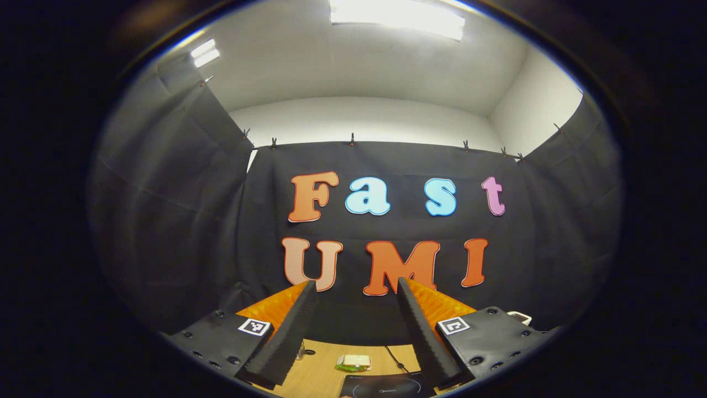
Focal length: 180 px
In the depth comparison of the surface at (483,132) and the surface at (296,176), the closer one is the surface at (296,176).
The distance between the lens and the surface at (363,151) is 95.0 cm.
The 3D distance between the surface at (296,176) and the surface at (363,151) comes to 40.2 cm.
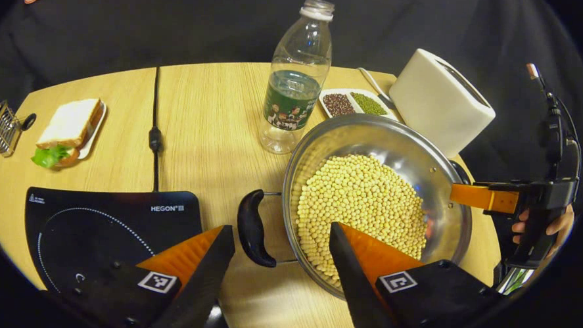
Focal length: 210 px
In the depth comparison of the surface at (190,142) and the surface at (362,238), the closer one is the surface at (362,238).
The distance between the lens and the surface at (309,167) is 25.3 cm.
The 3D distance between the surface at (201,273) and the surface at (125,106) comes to 34.1 cm.
